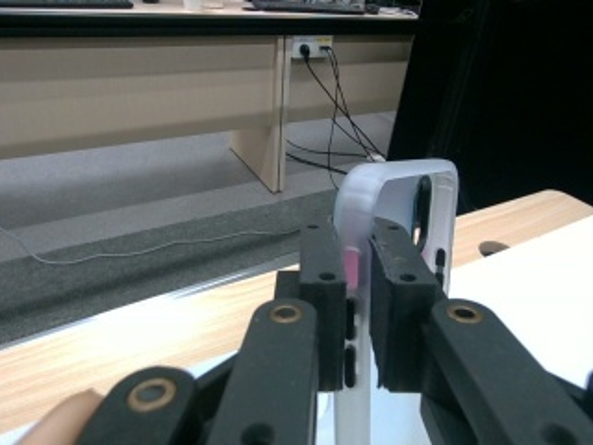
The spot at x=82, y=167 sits 1.97 metres from the camera.
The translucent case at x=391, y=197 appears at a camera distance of 0.14 metres.
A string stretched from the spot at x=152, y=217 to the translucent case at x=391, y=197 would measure 1.64 metres.
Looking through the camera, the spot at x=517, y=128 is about 1.25 metres away.
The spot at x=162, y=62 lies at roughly 1.36 metres from the camera.
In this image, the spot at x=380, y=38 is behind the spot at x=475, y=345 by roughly 1.55 metres.
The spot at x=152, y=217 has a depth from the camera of 1.66 metres.
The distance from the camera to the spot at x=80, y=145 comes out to 1.40 metres.
